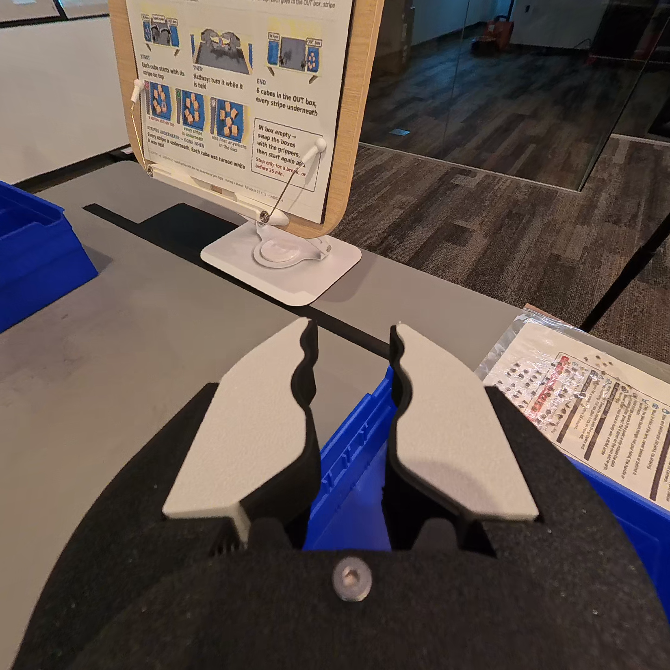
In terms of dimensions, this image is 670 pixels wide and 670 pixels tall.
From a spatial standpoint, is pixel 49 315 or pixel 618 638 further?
pixel 49 315

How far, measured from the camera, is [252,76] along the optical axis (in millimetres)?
321

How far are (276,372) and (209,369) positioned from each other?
32.8 cm

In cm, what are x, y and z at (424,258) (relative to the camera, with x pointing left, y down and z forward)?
(-48.1, -40.2, 172.9)

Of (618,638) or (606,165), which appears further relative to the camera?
(606,165)

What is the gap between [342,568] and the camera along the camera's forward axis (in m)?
0.049

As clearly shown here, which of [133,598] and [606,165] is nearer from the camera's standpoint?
[133,598]

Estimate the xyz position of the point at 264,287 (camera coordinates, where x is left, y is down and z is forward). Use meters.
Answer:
(0.100, -0.067, 0.485)

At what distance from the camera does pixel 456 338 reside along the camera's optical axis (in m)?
0.409

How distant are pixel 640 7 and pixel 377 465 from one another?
638.4cm

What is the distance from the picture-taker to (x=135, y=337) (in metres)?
0.436

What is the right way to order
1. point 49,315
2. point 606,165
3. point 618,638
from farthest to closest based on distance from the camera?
point 606,165 > point 49,315 > point 618,638

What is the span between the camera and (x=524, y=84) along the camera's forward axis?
13.103 feet

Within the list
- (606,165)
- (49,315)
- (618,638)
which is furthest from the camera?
(606,165)

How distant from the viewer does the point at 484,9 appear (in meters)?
5.023

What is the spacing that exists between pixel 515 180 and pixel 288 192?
8.421 ft

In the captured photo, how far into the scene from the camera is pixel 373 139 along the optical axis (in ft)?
9.607

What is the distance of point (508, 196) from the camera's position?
7.048 ft

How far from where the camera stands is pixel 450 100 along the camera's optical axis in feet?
11.929

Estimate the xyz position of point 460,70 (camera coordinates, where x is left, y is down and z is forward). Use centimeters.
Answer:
(-169.4, -351.9, 446.8)

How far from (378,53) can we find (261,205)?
554.4cm

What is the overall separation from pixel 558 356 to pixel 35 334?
2.164 ft

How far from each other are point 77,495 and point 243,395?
0.329m
